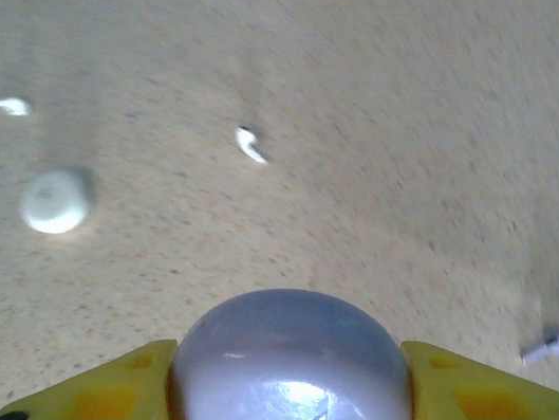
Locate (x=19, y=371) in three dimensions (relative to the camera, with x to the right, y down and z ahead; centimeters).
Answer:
(-18.0, 11.2, 28.7)

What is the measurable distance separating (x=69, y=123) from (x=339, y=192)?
0.230 meters

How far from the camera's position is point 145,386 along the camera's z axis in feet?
0.234

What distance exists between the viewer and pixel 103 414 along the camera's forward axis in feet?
0.230

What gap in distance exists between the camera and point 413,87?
322mm

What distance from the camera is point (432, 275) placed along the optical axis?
0.278 metres

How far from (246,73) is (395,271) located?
197mm

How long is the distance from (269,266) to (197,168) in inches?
3.75

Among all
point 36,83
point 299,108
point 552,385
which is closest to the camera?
point 552,385

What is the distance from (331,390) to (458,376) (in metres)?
0.023

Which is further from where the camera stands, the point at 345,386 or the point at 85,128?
the point at 85,128

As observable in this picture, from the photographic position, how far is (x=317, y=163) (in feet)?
1.021

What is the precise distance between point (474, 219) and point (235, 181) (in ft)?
0.573

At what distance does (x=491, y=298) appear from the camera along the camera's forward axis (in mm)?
269

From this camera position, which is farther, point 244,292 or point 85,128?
point 85,128

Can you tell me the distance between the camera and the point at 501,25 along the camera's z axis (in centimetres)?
33.1

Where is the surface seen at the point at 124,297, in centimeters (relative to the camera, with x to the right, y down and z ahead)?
(-11.0, 6.2, 29.5)

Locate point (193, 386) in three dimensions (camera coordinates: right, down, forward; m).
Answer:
(-0.015, 0.031, 0.073)

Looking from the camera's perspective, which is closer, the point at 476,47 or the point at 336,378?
the point at 336,378

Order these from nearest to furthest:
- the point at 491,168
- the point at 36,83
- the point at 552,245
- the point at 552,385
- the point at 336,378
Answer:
1. the point at 336,378
2. the point at 552,385
3. the point at 552,245
4. the point at 491,168
5. the point at 36,83

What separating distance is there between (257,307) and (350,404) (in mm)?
23

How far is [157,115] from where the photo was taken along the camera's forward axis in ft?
1.109

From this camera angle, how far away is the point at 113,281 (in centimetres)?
29.9
